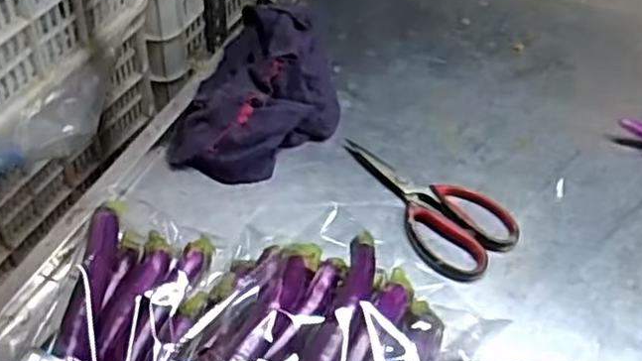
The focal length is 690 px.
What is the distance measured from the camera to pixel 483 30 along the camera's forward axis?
2.921 feet

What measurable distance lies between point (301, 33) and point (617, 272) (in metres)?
0.408

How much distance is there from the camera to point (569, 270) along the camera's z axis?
2.161 feet

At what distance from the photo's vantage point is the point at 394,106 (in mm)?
794

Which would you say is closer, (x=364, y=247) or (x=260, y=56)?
(x=364, y=247)

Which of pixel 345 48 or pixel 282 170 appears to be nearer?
pixel 282 170

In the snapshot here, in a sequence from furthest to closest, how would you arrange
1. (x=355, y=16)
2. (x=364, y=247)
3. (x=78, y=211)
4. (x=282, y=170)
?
(x=355, y=16)
(x=282, y=170)
(x=78, y=211)
(x=364, y=247)

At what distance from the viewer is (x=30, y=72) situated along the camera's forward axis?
34.80 inches

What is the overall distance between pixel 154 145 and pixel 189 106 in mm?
60

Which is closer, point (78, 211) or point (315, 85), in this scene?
point (78, 211)

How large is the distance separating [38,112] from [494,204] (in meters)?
0.554

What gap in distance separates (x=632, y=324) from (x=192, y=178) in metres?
0.429

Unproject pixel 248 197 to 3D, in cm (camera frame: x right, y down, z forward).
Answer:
(-7.3, 1.7, 68.8)

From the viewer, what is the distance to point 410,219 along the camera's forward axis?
673mm

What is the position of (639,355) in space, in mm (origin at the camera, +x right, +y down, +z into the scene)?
(266, 147, 609)

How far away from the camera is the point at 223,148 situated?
2.296 feet

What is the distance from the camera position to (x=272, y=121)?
0.726 metres

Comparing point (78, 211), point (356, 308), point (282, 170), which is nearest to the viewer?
point (356, 308)

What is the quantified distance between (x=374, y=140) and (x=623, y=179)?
258 mm

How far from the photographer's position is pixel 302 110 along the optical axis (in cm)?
74.1

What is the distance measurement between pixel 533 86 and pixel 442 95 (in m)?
0.106

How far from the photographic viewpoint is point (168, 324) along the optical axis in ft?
1.837

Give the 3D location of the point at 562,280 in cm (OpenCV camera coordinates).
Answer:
(21.8, 9.0, 65.2)
